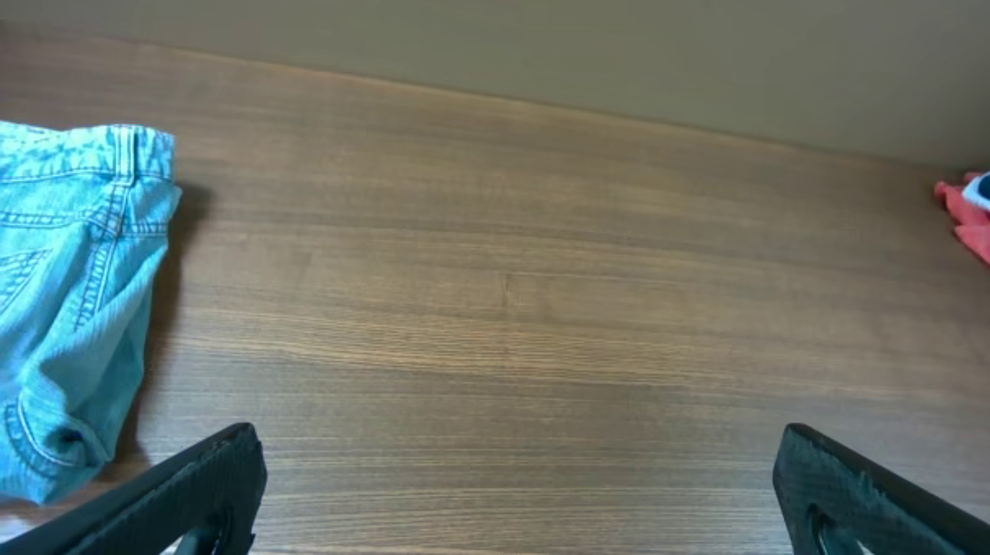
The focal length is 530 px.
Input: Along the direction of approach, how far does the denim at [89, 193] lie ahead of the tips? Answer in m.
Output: 0.276 meters
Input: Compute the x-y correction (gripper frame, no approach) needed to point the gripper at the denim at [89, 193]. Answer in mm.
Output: left 302 millimeters / down 44 millimeters
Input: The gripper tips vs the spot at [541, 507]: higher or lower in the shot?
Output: higher
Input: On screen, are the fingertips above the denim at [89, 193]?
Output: no
